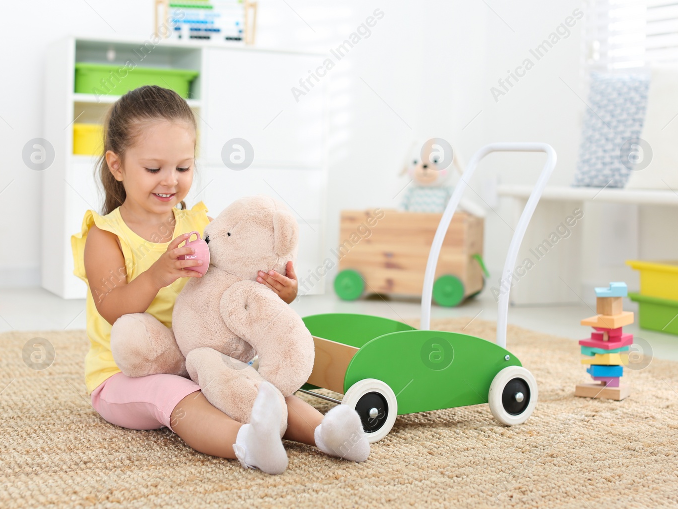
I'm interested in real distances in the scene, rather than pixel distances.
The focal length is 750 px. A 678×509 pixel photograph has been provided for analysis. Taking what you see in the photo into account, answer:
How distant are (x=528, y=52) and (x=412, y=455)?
2.10 meters

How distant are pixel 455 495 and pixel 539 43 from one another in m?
2.19

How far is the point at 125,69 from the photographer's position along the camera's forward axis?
229 cm

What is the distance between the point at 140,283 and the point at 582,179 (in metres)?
1.69

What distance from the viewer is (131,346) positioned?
3.18ft

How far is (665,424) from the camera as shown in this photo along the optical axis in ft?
3.74

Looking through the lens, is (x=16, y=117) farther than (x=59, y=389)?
Yes

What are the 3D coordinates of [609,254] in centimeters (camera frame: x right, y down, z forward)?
(91, 0, 251)

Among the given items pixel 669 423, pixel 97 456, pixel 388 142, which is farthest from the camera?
pixel 388 142

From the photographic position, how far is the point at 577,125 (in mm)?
2548

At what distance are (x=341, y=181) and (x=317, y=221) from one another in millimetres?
438

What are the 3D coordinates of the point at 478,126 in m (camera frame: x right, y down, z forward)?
(0.55, -0.50, 2.93)

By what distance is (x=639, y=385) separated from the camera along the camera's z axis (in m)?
1.39

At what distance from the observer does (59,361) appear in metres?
1.50

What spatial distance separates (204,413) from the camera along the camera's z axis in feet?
3.03

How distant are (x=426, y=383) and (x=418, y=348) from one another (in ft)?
0.18

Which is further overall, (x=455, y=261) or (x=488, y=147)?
(x=455, y=261)

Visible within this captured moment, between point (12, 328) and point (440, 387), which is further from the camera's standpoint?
point (12, 328)

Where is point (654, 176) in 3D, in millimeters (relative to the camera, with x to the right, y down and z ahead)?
(865, -215, 2056)

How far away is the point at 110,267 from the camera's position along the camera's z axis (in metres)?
1.04

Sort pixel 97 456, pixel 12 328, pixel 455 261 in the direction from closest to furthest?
pixel 97 456
pixel 12 328
pixel 455 261

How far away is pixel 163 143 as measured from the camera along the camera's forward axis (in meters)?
1.02

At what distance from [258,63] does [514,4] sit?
101cm
